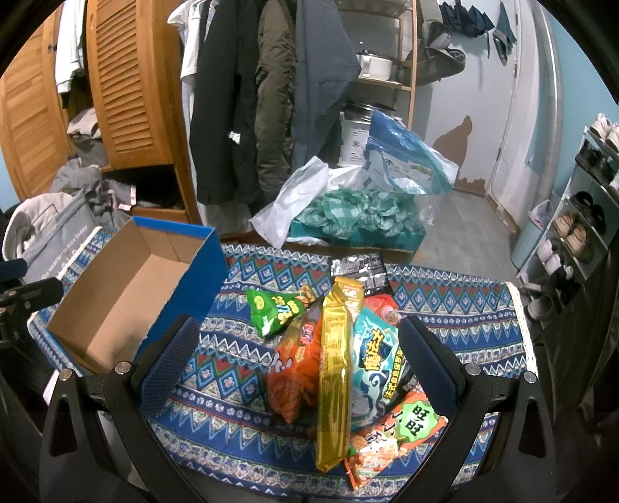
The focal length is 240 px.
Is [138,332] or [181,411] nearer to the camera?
[181,411]

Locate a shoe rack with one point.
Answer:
[580,217]

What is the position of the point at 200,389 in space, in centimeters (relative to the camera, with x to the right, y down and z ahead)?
(-13.5, 19.0, 26.6)

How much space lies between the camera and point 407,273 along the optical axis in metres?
0.415

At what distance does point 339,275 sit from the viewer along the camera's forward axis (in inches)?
15.83

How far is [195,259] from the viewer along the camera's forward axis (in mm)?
314

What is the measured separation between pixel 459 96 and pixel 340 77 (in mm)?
1211

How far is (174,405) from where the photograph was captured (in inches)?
9.80

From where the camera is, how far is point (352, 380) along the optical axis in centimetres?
22.6

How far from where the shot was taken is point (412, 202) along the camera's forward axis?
1.597 ft

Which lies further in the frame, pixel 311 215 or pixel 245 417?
pixel 311 215

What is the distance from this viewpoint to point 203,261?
0.337 metres

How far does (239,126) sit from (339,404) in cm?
64.0

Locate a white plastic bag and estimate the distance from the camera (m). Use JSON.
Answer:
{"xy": [298, 197], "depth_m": 0.567}

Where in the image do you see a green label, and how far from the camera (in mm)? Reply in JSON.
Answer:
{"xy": [417, 420], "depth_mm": 208}

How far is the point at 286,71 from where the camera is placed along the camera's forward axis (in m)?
0.422

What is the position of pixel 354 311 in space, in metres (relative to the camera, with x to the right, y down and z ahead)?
(0.072, 0.079, 0.298)

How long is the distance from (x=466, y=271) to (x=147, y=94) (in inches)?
56.91

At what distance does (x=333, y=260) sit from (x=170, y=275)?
0.321 metres

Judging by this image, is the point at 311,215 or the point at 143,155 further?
the point at 143,155
